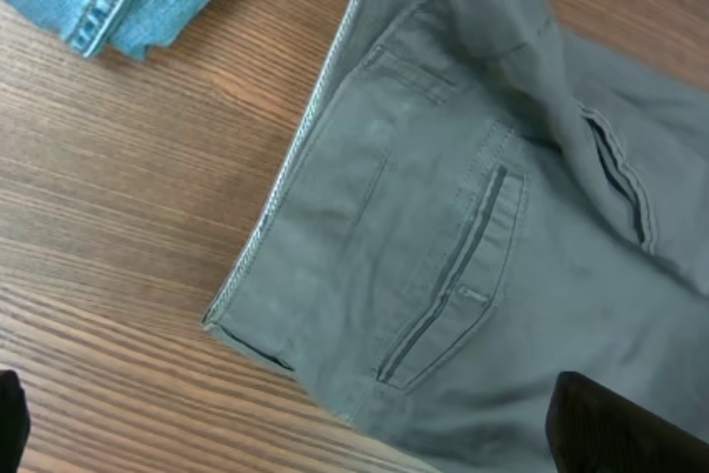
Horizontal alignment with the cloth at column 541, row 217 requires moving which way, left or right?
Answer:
Right!
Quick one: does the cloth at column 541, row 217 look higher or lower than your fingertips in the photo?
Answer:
Higher
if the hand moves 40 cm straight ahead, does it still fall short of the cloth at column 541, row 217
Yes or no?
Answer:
no
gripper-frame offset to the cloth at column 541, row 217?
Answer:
Right 13.9 cm, down 6.4 cm, forward 19.6 cm
